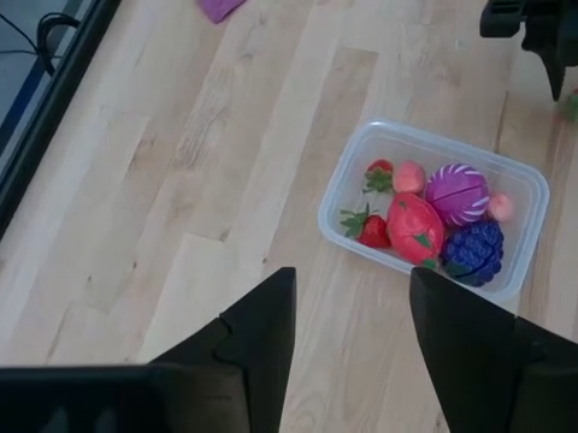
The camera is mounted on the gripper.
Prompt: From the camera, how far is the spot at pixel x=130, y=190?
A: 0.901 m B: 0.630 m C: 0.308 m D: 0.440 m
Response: D

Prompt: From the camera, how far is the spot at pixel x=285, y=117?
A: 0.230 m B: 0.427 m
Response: B

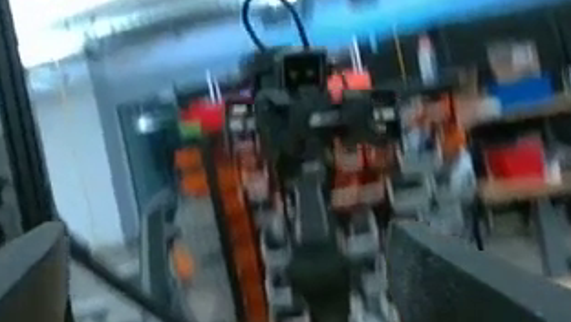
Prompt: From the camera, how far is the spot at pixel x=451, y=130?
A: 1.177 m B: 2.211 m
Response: B

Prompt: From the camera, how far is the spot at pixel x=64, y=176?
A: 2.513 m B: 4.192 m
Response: B

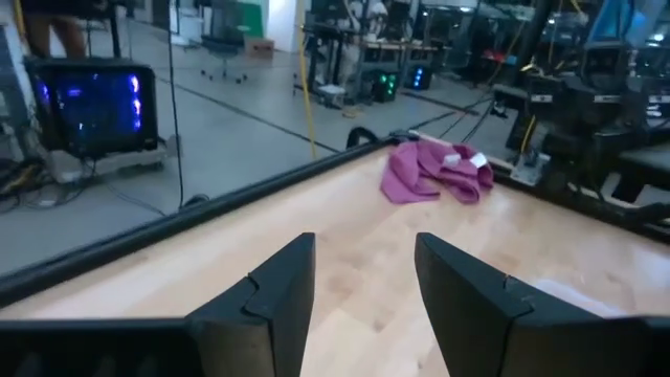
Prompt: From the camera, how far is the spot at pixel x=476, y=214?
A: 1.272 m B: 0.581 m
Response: B

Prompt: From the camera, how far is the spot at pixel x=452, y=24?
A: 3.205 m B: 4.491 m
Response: B

